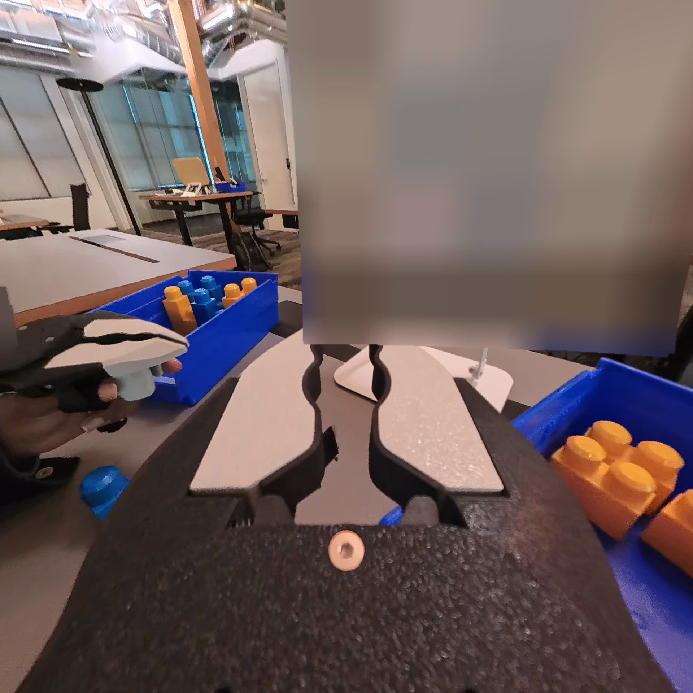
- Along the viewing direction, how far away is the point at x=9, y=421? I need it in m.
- 0.242 metres.
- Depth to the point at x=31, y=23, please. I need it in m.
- 3.903 metres.
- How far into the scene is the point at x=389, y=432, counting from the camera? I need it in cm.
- 7.6 centimetres.
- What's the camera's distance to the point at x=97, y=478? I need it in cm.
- 24.3 centimetres.
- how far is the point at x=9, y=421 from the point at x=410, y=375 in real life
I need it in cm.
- 33.9 centimetres.
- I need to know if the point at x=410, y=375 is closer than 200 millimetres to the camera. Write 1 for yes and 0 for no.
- 1
